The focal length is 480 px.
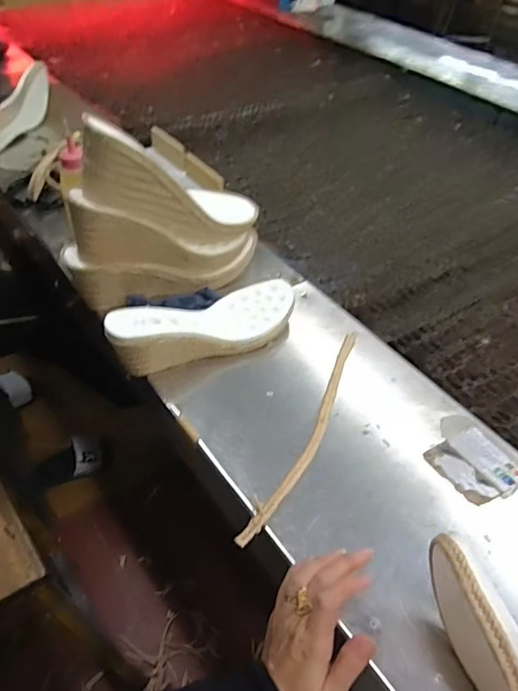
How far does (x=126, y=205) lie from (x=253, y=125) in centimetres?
67.8

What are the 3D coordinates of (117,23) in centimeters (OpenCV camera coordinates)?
(-43.3, -91.3, 166.9)

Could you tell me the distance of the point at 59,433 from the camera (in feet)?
4.84

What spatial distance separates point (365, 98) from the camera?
4.168 ft

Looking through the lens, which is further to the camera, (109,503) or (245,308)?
(109,503)

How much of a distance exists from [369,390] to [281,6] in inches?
63.02

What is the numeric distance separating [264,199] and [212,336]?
0.46m

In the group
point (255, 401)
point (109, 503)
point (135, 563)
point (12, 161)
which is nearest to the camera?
point (255, 401)

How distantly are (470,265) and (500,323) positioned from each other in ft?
0.41

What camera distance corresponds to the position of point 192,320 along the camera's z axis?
0.55 meters

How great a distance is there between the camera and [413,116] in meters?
1.19

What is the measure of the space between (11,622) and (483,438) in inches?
36.76

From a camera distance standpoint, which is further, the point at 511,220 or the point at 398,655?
the point at 511,220

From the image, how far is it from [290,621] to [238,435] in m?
0.19

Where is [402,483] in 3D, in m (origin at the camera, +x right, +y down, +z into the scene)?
(0.134, 0.134, 0.444)

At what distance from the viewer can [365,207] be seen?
91.6 centimetres

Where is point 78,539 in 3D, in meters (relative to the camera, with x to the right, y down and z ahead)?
(-0.483, 0.520, 1.176)

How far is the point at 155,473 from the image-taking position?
1258 millimetres

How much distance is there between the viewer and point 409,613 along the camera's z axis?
0.35 meters

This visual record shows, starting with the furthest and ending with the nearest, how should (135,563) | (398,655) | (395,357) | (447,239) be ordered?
(135,563) → (447,239) → (395,357) → (398,655)

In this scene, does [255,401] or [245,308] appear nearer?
[255,401]

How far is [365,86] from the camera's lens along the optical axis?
4.335 feet

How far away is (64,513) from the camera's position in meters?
1.23
